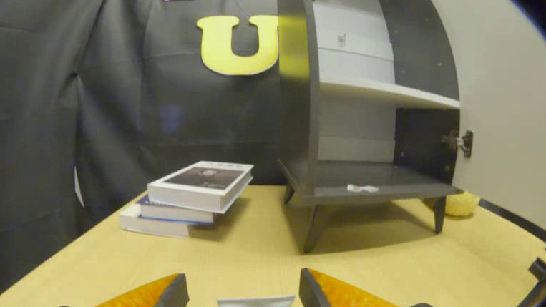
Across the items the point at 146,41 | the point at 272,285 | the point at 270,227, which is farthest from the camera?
the point at 146,41

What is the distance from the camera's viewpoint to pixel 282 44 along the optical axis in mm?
559

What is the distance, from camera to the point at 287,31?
1.582 ft

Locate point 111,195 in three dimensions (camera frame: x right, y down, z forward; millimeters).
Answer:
(-638, 181, 727)

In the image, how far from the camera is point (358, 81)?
0.356 m

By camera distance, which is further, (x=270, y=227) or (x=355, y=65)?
(x=355, y=65)

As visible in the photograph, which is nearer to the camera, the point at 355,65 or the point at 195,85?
the point at 355,65

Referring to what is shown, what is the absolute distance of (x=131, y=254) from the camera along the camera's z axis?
34.1 centimetres

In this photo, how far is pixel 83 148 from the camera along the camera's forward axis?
673mm

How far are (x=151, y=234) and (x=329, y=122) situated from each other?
57.7cm

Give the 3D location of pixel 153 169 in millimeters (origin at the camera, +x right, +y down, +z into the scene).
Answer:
(-444, 61, 768)

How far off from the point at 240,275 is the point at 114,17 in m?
1.163

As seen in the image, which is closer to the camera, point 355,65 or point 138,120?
point 355,65

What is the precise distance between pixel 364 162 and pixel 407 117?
0.220 m

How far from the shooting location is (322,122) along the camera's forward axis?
64.5cm

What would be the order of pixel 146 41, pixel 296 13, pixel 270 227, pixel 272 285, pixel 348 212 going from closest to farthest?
pixel 272 285 < pixel 296 13 < pixel 270 227 < pixel 348 212 < pixel 146 41

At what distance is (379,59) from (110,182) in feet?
3.628

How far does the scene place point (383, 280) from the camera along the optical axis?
314mm

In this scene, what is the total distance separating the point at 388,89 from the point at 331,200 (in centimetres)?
25.1

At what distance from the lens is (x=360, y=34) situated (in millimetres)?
626

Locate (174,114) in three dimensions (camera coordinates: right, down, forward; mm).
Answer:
(-349, -165, 762)

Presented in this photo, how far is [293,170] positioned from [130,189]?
2.177 feet

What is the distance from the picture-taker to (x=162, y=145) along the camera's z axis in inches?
30.10
